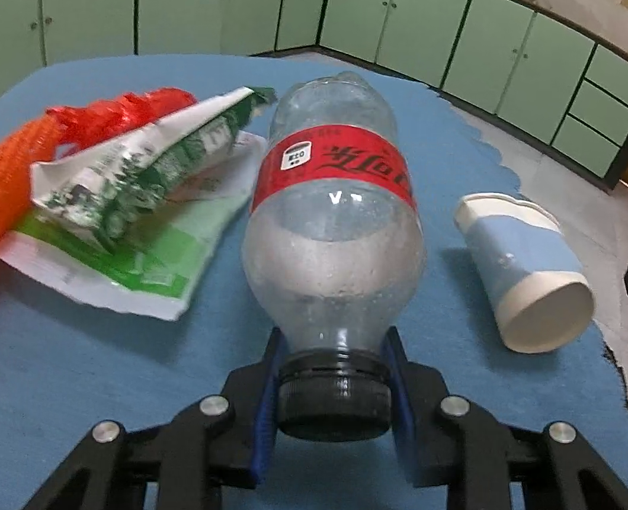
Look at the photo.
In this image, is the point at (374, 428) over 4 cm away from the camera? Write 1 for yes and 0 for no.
1
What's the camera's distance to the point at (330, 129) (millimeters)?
About 116 mm.
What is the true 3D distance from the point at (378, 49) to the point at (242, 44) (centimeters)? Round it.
About 88 cm.
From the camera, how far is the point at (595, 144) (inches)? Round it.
About 59 in.
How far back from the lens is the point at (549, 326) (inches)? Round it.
About 6 in.
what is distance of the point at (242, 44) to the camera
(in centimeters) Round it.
About 177 cm.
